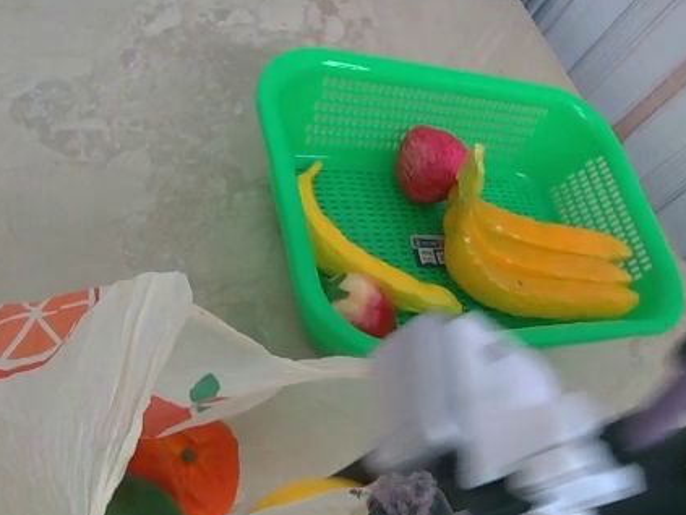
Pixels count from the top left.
> What is the Euclidean distance between the spot at pixel <415, 195> and the spot at pixel <683, 402>?
A. 39.4 in B. 83.7 in C. 18.6 in D. 177.7 in
C.
> What is the Euclidean distance between the spot at pixel <39, 256> and the spot at pixel <631, 234>?
A. 12.3 in B. 7.6 in C. 19.9 in
C.
> What is the Euclidean distance between the spot at pixel <106, 310> and the spot at pixel <150, 10>?
A. 2.4 in B. 4.6 in C. 8.9 in D. 17.4 in
D.
> Which is further into the scene, the spot at pixel <683, 402> or the spot at pixel <415, 195>?
A. the spot at pixel <683, 402> B. the spot at pixel <415, 195>
B.
> camera to the spot at pixel <150, 10> distance pls
A. 2.3 in B. 23.7 in C. 11.0 in D. 5.1 in
B.
> If you measured from the camera, would the spot at pixel <117, 29> or the spot at pixel <106, 310> be closer?
A. the spot at pixel <117, 29> B. the spot at pixel <106, 310>
B.
